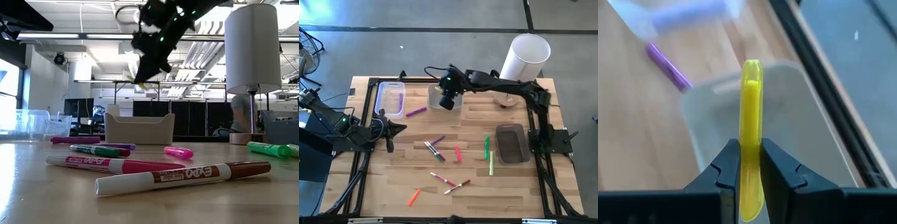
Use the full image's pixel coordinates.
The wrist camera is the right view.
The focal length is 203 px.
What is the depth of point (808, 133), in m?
0.239
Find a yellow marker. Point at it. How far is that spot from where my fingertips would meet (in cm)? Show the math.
Where the fingertips would meet: pixel (751, 146), depth: about 10.9 cm
Yellow marker: pixel (751, 112), depth: about 9.6 cm
Ahead = object depth - fingertip depth = 9.6 - 10.9 = -1.3 cm
Right of the fingertips: about -0.1 cm
Down from the fingertips: about -1.8 cm
Straight-line distance = sqrt(ahead^2 + right^2 + down^2) = sqrt((-1.3)^2 + (-0.1)^2 + (-1.8)^2) = 2.2 cm
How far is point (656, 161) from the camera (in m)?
0.259
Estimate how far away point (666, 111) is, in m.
0.281
